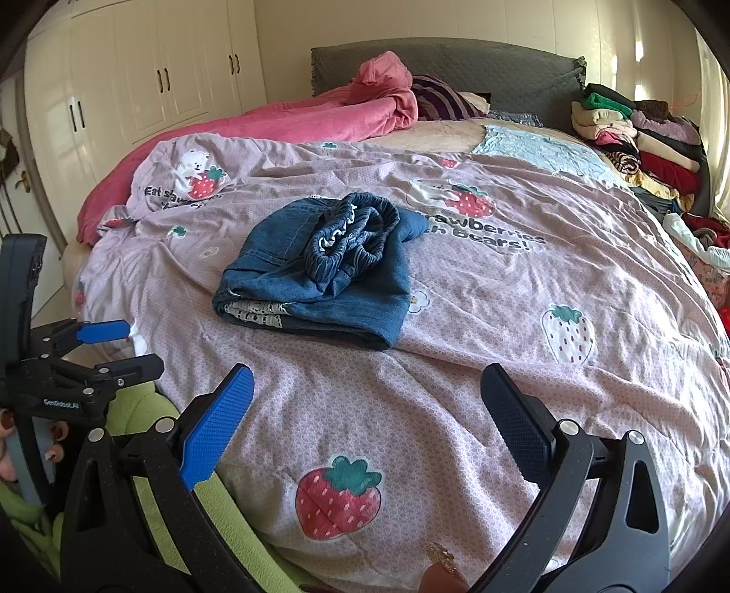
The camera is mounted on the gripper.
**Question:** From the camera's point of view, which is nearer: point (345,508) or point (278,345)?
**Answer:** Point (345,508)

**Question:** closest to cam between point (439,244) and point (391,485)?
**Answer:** Point (391,485)

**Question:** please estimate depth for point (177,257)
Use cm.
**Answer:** About 35.3 centimetres

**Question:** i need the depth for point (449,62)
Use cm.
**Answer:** About 142.6 centimetres

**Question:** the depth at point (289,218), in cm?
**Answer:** About 30.2 centimetres

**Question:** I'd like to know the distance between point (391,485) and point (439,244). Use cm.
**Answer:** About 26.0 centimetres

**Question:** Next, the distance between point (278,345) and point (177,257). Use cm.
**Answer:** About 25.7 centimetres

